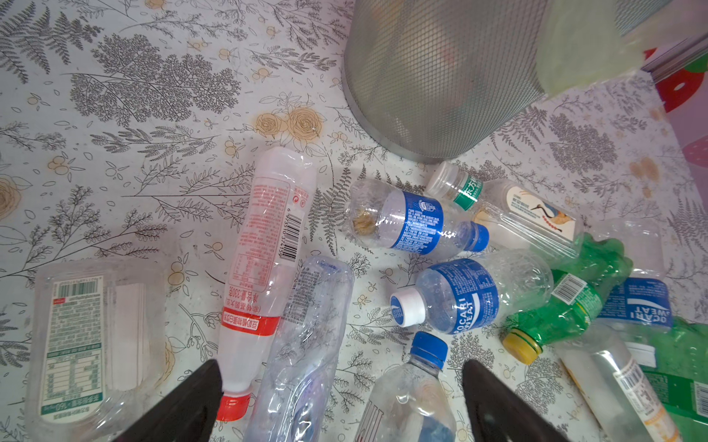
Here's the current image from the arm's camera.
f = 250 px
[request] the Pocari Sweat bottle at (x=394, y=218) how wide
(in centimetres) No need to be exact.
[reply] approximately 5 centimetres
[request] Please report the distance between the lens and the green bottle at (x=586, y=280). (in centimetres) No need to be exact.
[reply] approximately 26 centimetres
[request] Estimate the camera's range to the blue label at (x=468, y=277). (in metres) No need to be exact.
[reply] approximately 0.23 metres
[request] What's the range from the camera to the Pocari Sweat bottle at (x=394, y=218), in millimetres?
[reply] approximately 225 millimetres
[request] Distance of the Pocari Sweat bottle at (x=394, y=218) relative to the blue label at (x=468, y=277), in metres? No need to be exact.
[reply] approximately 0.08 metres
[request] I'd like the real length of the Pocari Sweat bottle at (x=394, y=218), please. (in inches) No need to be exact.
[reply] approximately 6 inches
